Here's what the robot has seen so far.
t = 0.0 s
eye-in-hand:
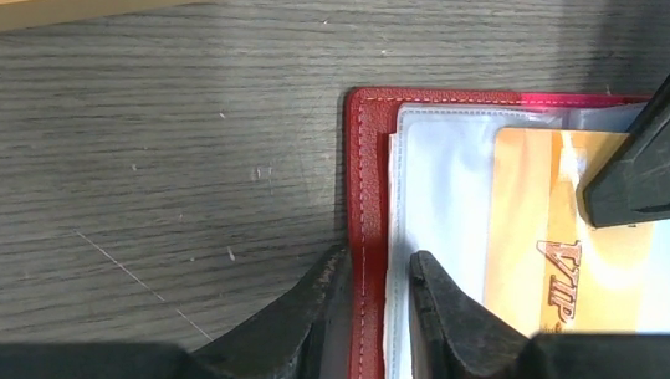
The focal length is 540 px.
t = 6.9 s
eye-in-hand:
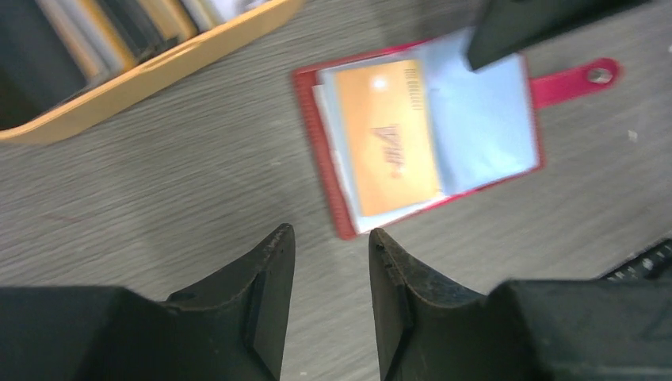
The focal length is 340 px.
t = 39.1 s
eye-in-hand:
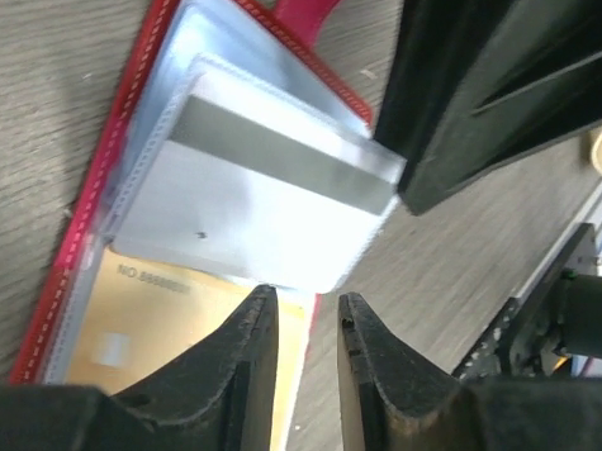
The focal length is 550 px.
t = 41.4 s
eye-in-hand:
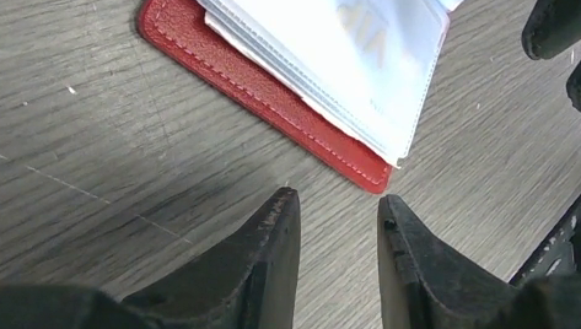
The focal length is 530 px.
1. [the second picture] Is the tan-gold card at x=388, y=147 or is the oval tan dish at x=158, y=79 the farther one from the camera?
tan-gold card
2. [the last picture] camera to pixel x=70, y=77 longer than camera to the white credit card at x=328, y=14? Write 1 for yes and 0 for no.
0
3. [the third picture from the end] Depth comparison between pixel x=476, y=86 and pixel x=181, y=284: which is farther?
pixel x=476, y=86
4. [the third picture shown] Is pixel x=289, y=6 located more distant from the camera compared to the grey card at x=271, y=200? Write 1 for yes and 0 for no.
1
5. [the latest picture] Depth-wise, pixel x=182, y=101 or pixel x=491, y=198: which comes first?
pixel x=182, y=101
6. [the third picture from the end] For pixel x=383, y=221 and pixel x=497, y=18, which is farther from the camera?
pixel x=383, y=221
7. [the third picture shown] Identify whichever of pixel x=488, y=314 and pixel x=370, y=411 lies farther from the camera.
pixel x=488, y=314
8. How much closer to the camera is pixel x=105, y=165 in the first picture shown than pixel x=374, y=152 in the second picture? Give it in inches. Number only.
3.0
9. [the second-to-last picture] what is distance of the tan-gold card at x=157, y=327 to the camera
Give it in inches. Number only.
6.3
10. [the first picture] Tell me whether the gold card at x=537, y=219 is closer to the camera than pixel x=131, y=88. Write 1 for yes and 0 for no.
0
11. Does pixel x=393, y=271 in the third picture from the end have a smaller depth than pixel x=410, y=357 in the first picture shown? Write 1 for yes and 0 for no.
1
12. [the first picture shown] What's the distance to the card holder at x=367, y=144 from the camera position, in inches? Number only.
5.7
